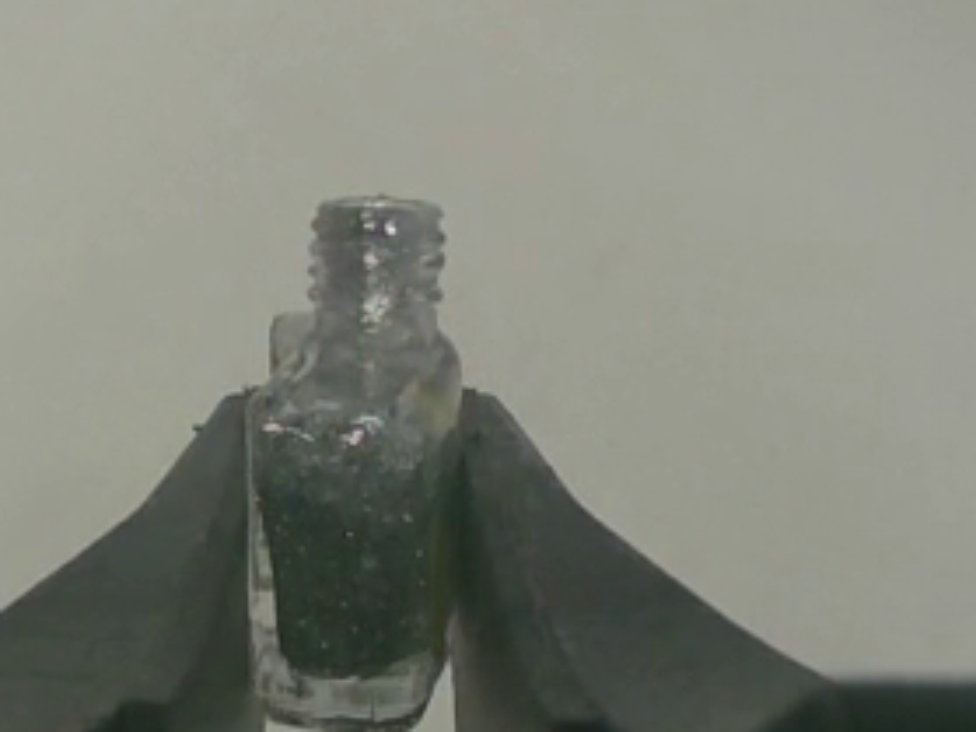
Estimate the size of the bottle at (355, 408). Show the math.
Actual size ≈ 4.7 cm
Opposite edges: (355, 201), (355, 730)
Size in pixels = 730 − 201 = 529 px
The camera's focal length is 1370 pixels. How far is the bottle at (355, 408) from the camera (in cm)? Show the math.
Distance from the camera = focal length × actual size ÷ size in pixels = 1370 × 4.7 ÷ 529 = 12.2 cm
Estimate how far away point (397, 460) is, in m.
0.12
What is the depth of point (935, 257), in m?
0.59
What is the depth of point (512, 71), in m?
0.65
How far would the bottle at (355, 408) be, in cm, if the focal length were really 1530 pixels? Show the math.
Distance from the camera = focal length × actual size ÷ size in pixels = 1530 × 4.7 ÷ 529 = 13.6 cm
